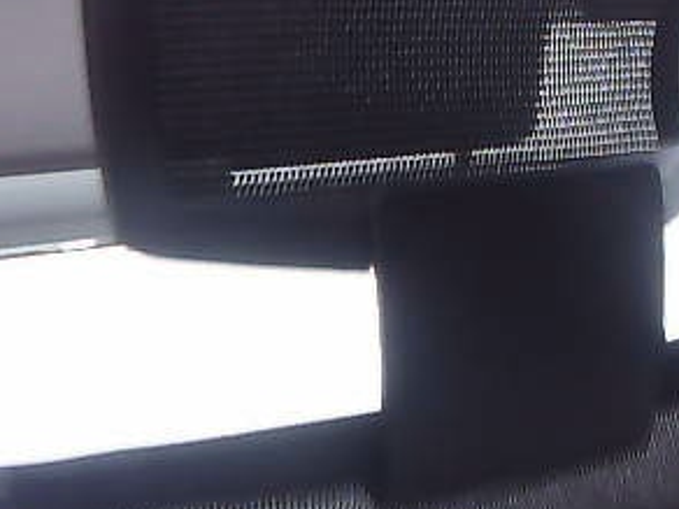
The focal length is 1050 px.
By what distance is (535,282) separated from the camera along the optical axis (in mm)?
403

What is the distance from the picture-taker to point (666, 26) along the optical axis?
1.478ft

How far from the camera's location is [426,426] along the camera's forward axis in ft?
1.32

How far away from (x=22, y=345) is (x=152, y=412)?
163mm

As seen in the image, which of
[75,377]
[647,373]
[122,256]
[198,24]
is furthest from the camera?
[122,256]

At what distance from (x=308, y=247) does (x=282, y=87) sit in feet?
0.20

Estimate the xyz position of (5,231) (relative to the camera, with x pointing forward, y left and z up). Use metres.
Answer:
(1.138, 0.346, 0.025)

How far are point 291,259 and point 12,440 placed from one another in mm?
479

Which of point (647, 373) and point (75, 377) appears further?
point (75, 377)

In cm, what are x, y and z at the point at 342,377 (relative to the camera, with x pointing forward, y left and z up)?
(88.8, -0.3, -10.3)

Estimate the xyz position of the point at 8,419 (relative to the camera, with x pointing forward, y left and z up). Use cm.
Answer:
(83.3, 24.9, -12.4)

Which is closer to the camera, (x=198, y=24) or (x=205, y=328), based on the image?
(x=198, y=24)

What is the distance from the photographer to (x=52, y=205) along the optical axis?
3.798 feet

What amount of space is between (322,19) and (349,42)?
0.01 m

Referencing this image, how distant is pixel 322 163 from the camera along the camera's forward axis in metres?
0.41

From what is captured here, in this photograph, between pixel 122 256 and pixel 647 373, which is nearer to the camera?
pixel 647 373

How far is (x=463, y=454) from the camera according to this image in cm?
41.5

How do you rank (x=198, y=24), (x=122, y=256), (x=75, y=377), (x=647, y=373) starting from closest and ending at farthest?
(x=198, y=24) < (x=647, y=373) < (x=75, y=377) < (x=122, y=256)

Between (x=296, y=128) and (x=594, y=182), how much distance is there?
117 millimetres

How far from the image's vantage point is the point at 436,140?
16.28 inches

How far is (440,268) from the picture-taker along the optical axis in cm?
38.6

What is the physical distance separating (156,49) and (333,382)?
0.53 metres

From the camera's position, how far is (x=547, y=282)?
1.330ft
